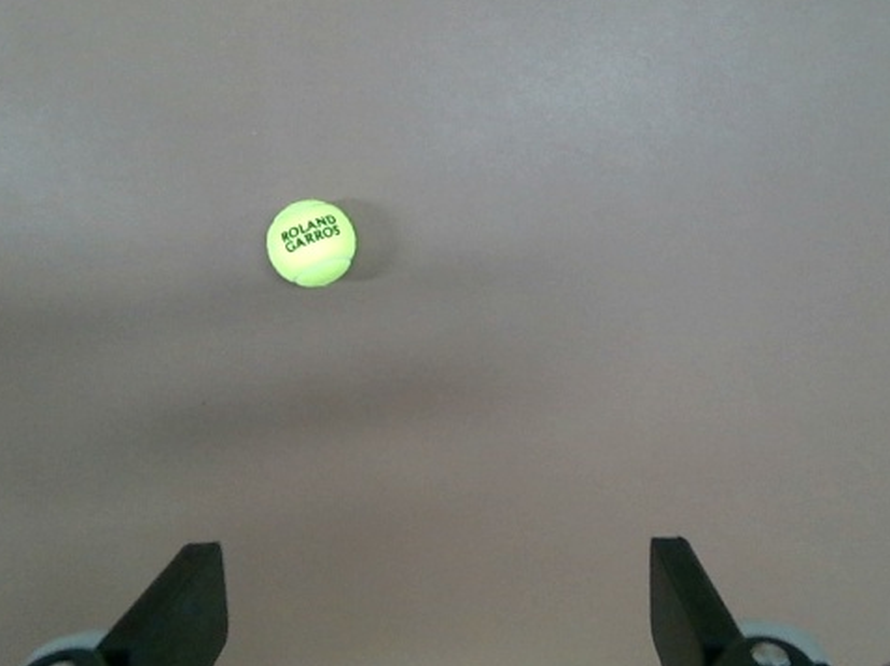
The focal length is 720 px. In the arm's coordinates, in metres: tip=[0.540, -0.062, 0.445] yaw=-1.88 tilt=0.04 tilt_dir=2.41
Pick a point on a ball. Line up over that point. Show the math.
Ball: pixel (314, 237)
Where the gripper would land: (476, 276)
Offset right in the picture ≈ -0.120 m
Offset up in the picture ≈ 0.040 m
Picture right, in the arm's axes = (cos(yaw), sin(yaw)) = (cos(-1.88), sin(-1.88)) = (-0.304, -0.953)
Picture up, in the arm's axes = (-sin(yaw), cos(yaw)) = (0.953, -0.304)
Move = offset right × picture right + offset up × picture up = -0.120 × (-0.304, -0.953) + 0.040 × (0.953, -0.304) = (0.075, 0.102) m
Target = tip + move = (0.540, -0.062) + (0.075, 0.102) = (0.615, 0.040) m
Distance to move = √(0.075² + 0.102²) = 0.127 m
Lined up to begin with (within 0.02 m)? 0.127 ≥ 0.02, so no
